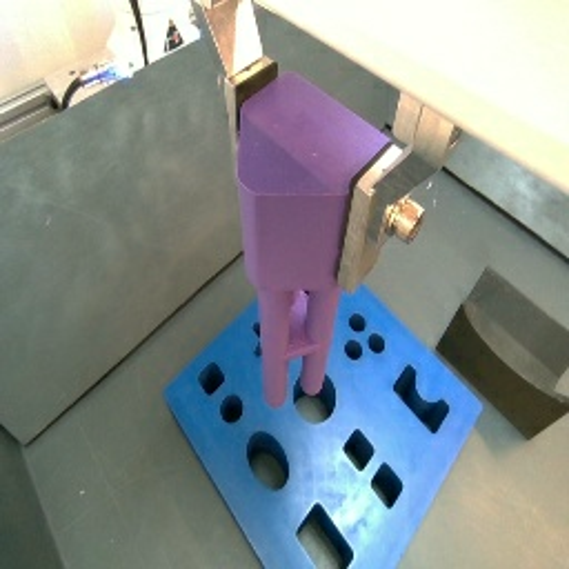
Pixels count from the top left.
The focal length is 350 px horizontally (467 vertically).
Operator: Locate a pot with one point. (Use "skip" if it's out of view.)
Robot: skip
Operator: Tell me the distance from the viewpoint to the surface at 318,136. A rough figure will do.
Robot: 14 cm.
